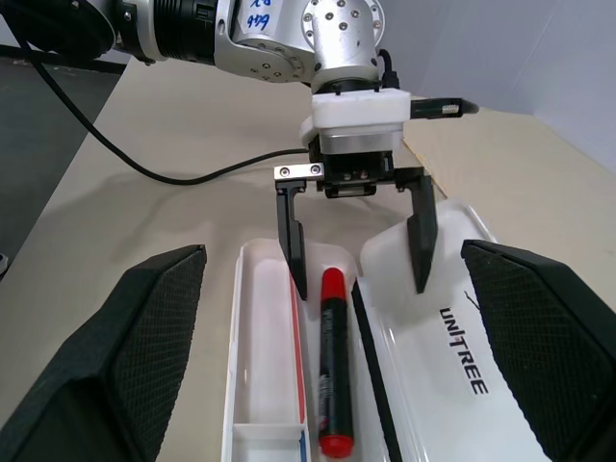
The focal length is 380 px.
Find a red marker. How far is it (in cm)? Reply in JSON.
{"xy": [334, 387], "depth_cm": 21.2}
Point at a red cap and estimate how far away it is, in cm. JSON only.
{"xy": [332, 286], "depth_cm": 27.0}
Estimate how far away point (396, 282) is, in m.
0.25
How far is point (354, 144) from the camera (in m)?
0.19
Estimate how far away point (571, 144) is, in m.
0.66
